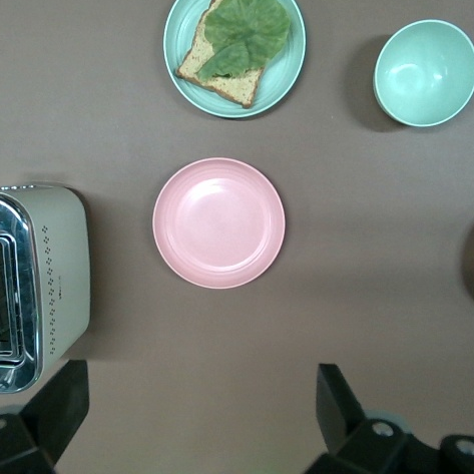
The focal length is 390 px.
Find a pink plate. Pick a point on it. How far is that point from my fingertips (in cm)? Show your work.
Where the fingertips would meet: pixel (203, 384), depth ≈ 16.4 cm
Pink plate: pixel (218, 213), depth ≈ 60.3 cm
Ahead = object depth − fingertip depth = 60.3 − 16.4 = 43.9 cm
Right of the fingertips ≈ -0.3 cm
Down from the fingertips ≈ -9.9 cm
Distance = √(ahead² + right² + down²) = √(43.9² + (-0.3)² + (-9.9)²) = 45.0 cm
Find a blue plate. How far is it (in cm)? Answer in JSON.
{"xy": [281, 73], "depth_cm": 56.1}
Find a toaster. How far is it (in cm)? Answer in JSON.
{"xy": [18, 238], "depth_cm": 44.1}
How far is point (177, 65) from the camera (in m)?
0.557
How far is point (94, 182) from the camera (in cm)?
60.3
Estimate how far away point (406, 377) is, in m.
0.637
